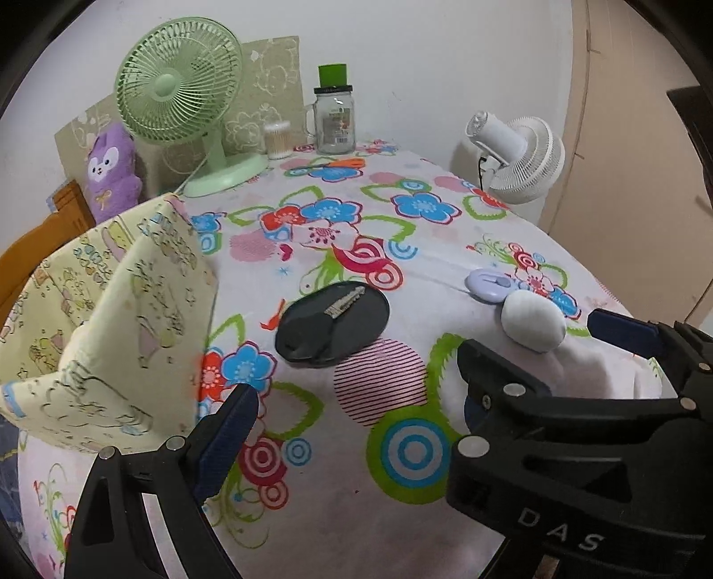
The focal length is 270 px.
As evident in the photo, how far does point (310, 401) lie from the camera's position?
152 mm

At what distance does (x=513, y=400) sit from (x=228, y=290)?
0.221 meters

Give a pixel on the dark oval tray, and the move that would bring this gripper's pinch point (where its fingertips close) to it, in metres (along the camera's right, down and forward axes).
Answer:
(332, 328), offset (-0.016, -0.025, 0.034)

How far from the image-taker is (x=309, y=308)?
17.4 centimetres

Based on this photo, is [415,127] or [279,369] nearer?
[279,369]

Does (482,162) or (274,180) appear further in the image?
(482,162)

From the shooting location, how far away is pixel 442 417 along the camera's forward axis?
0.142 m

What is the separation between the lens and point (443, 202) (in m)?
0.312

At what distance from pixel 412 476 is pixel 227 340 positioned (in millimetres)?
152

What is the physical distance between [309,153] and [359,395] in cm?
49.9

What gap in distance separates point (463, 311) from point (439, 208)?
163mm

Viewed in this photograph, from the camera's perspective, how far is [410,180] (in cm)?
35.9

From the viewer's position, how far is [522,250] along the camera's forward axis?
24.5 cm

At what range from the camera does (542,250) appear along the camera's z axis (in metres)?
0.247

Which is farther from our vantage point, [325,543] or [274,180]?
[274,180]

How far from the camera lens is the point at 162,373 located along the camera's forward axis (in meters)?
0.111

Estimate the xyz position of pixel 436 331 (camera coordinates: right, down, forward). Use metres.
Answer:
(0.053, 0.013, 0.182)

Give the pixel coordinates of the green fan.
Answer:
(178, 85)

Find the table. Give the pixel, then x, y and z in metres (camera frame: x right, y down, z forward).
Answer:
[401, 512], at (0.021, 0.100, 0.108)

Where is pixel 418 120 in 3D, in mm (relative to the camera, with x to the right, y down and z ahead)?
(159, -512, 593)
